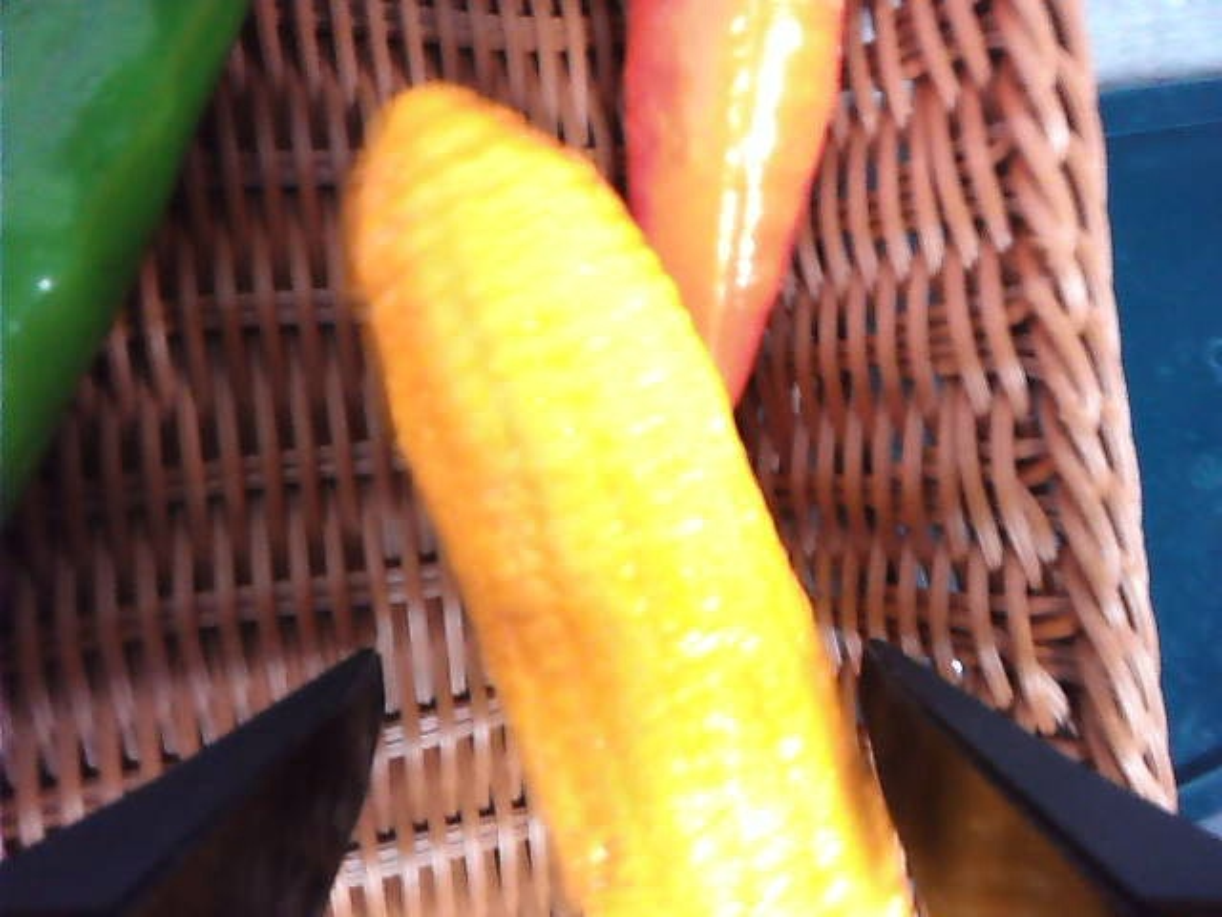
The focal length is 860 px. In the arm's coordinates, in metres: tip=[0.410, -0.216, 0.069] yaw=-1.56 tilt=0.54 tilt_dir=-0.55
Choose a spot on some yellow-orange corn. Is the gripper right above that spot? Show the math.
Yellow-orange corn: at (594, 575)
Spot straight below the gripper: (632, 667)
Gap right in the picture ~ -0.009 m
Gap up in the picture ~ 0.013 m
Picture right, in the arm's axes = (cos(yaw), sin(yaw)) = (cos(-1.56), sin(-1.56)) = (0.011, -1.000)
Picture up, in the arm's axes = (-sin(yaw), cos(yaw)) = (1.000, 0.011)
Move = gap right * picture right + gap up * picture up = -0.009 * (0.011, -1.000) + 0.013 * (1.000, 0.011) = (0.013, 0.009) m
New position = tip + move = (0.410, -0.216) + (0.013, 0.009) = (0.423, -0.207) m
Distance to move = sqrt(0.013**2 + 0.009**2) = 0.016 m
Lined up (within 0.02 m)? 0.016 < 0.02, so yes
